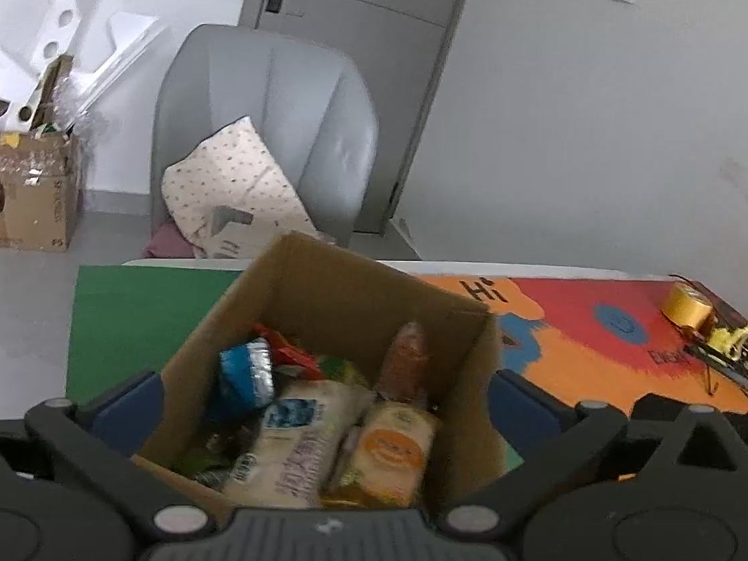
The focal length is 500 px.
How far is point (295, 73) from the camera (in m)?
1.029
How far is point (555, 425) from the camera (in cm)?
10.0
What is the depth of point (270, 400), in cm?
27.0
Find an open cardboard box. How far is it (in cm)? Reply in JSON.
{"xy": [373, 290], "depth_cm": 33.1}
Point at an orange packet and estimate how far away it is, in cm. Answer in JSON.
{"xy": [393, 457], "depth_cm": 23.5}
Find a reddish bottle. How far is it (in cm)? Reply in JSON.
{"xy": [406, 357], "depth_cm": 31.2}
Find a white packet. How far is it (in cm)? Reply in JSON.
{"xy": [293, 437], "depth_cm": 23.5}
